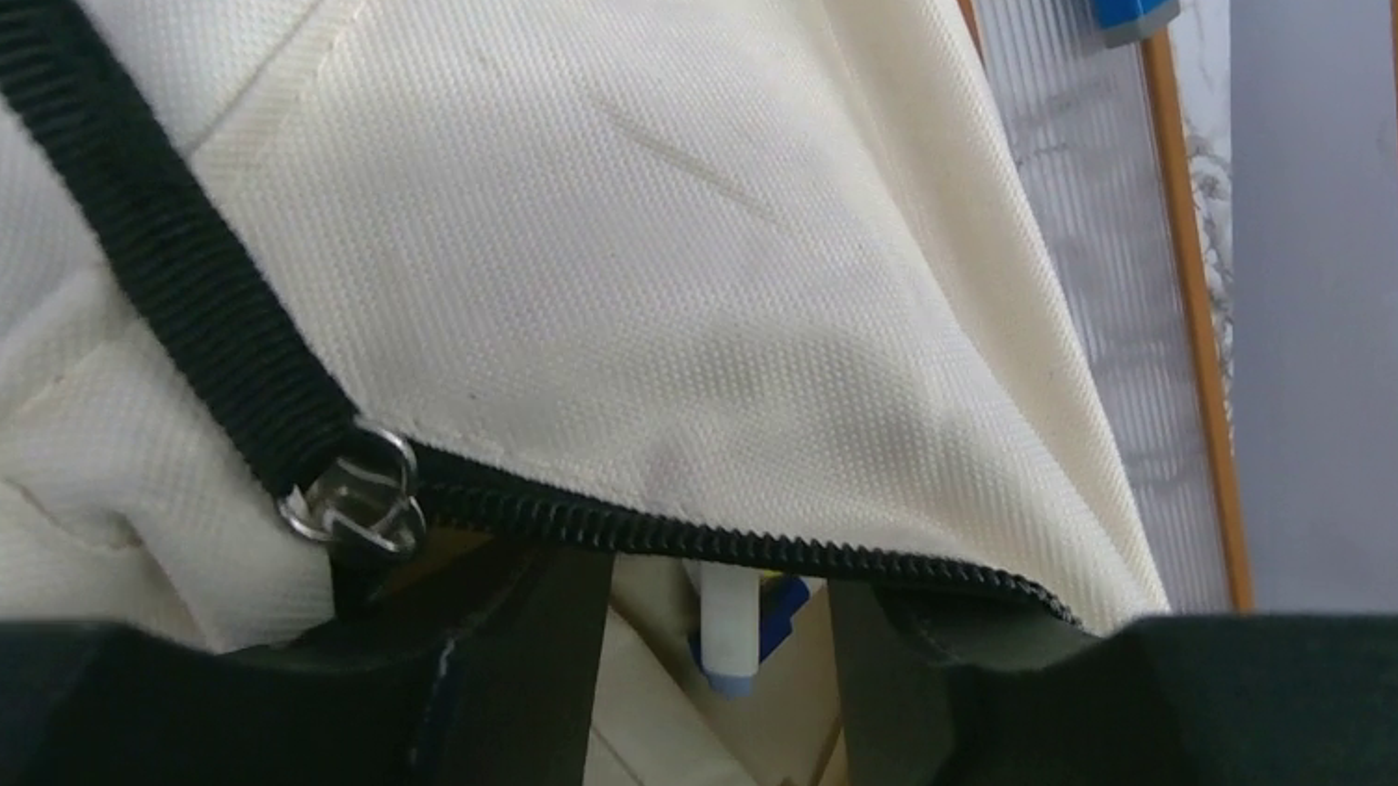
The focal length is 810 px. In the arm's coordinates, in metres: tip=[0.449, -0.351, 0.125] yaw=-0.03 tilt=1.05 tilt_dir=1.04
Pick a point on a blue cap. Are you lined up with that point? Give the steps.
Blue cap: pixel (729, 682)
Going straight down, the gripper lands at: (717, 480)
Gap right in the picture ≈ 0.021 m
Gap up in the picture ≈ -0.049 m
Picture right, in the arm's axes = (cos(yaw), sin(yaw)) = (cos(-0.03), sin(-0.03)) = (1.000, -0.030)
Picture up, in the arm's axes = (-sin(yaw), cos(yaw)) = (0.030, 1.000)
Move = gap right * picture right + gap up * picture up = 0.021 * (1.000, -0.030) + (-0.049) * (0.030, 1.000) = (0.020, -0.050) m
New position = tip + move = (0.449, -0.351) + (0.020, -0.050) = (0.469, -0.401) m
Length of the move = sqrt(0.020^2 + (-0.050)^2) = 0.054 m
Lined up (within 0.02 m)? 0.054 >= 0.02, so no
